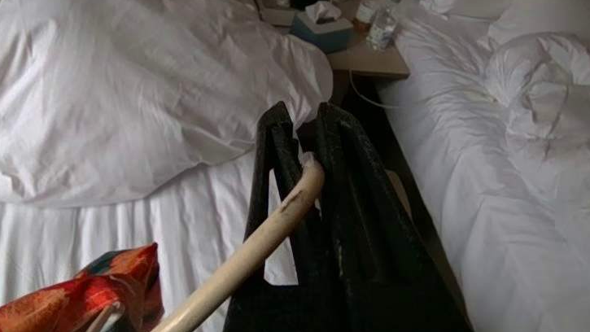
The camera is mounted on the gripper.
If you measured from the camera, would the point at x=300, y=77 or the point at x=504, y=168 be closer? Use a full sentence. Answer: Depth-wise, of the point at x=300, y=77 and the point at x=504, y=168, the nearer is the point at x=300, y=77.
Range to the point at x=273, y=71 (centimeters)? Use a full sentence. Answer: The point at x=273, y=71 lies at roughly 108 cm from the camera.
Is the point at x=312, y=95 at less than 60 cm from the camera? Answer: No.
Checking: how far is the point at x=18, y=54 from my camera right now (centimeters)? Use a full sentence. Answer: From the lens, the point at x=18, y=54 is about 81 cm away.
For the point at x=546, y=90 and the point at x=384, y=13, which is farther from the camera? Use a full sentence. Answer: Comparing the point at x=384, y=13 and the point at x=546, y=90, the more distant object is the point at x=384, y=13.
